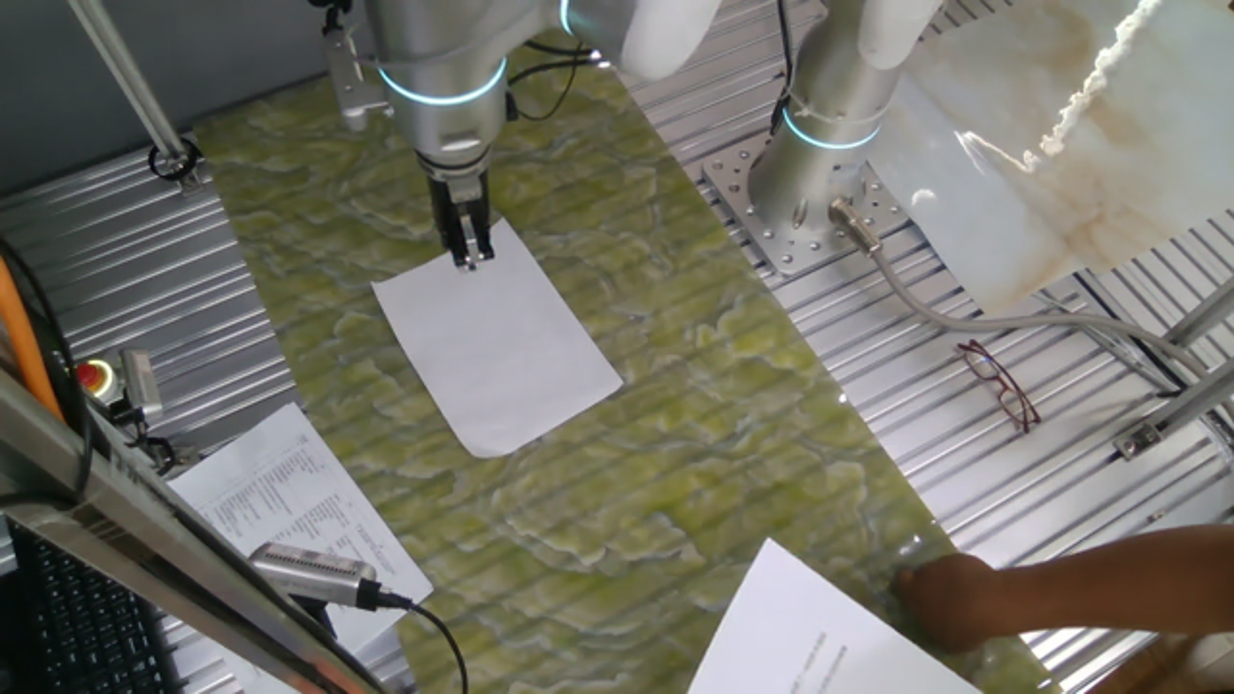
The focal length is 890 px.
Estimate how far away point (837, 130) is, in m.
1.065
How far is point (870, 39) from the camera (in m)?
0.933
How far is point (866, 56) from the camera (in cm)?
96.1
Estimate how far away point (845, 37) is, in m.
0.955
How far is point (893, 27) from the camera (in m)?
0.918
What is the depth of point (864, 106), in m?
1.033
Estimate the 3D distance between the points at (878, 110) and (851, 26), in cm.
14.7
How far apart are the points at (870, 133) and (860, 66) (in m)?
0.132
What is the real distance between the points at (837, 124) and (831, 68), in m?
0.080
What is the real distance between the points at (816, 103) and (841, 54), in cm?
7.8
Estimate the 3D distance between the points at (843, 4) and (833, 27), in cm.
4.1
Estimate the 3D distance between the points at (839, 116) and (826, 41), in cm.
9.7
